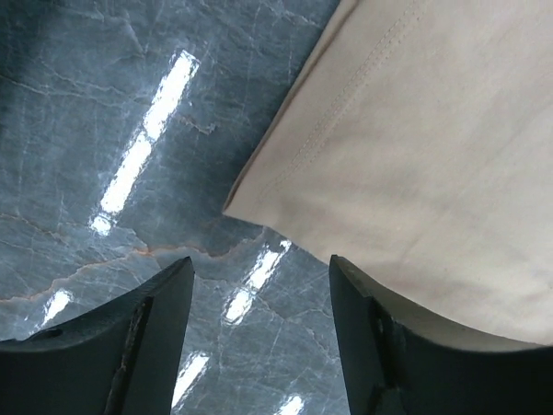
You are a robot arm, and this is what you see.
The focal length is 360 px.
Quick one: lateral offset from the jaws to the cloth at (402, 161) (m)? right by 0.066 meters
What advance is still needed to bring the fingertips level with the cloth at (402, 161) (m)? 0.048 meters
